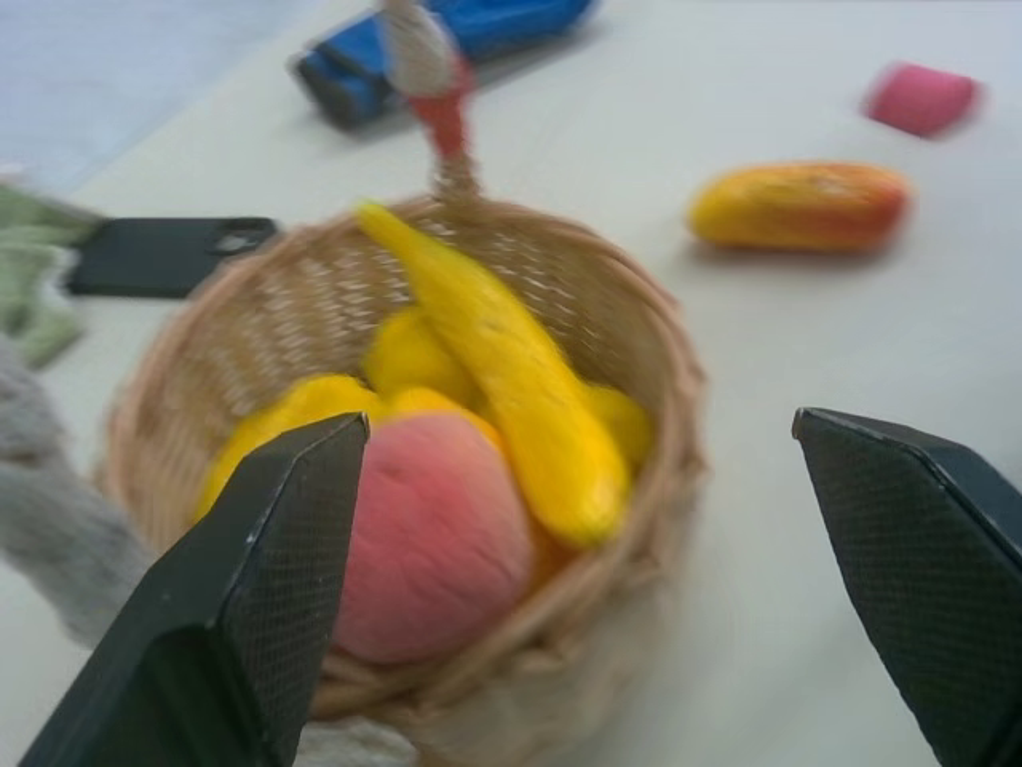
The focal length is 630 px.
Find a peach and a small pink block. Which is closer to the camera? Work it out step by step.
Peach: pixel (430, 539), depth: about 15.8 cm
Small pink block: pixel (919, 99), depth: about 43.6 cm
Compare the depths: 15.8 < 43.6
Answer: peach
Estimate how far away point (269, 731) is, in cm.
6.2
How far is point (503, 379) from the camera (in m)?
0.234
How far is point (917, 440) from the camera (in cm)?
7.7
